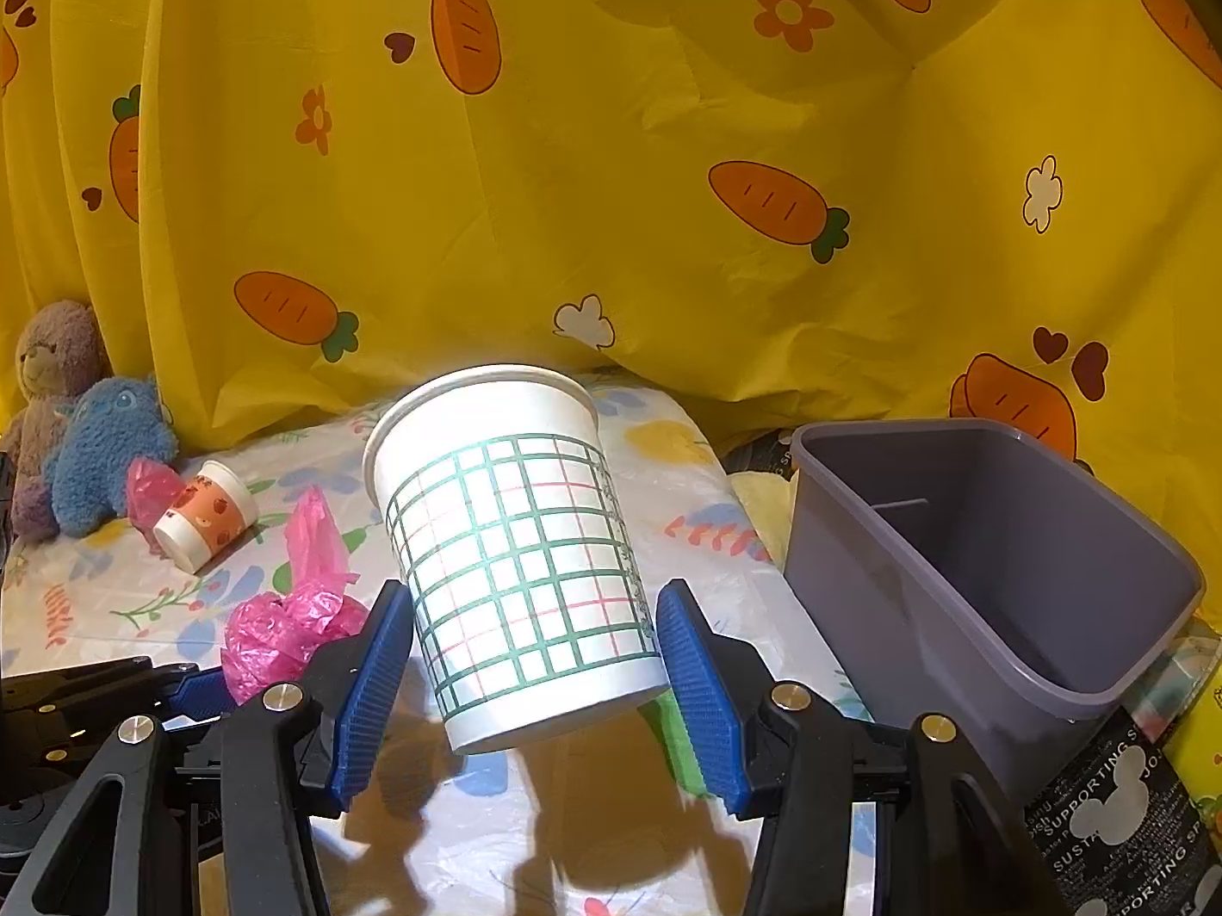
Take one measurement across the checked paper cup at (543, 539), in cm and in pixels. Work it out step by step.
True size ≈ 5.1 cm
Endpoints: (404, 583), (621, 516)
Size in the image = √((621 - 404)² + (583 - 516)²) = 227 px
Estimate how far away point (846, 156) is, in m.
0.421
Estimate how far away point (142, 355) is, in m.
0.554
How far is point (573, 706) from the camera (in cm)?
9.1
